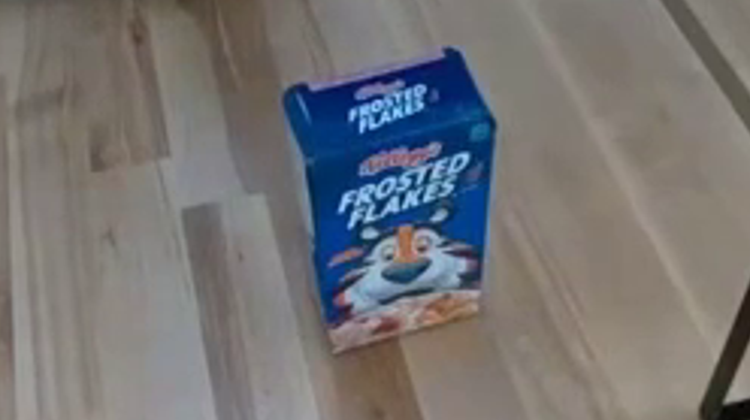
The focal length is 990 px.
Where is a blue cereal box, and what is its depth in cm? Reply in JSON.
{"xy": [394, 122], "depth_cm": 36.0}
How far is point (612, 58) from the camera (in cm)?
56.4
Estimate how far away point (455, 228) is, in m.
0.410
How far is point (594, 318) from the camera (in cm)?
45.8
